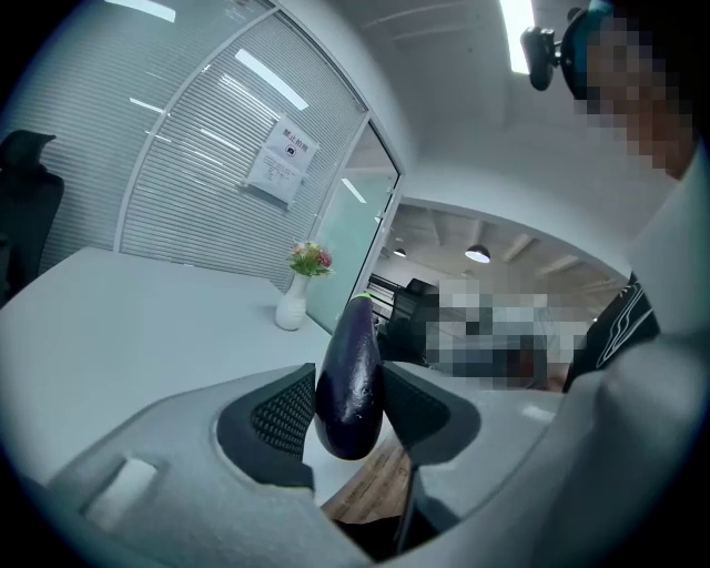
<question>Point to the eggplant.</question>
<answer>(350, 378)</answer>
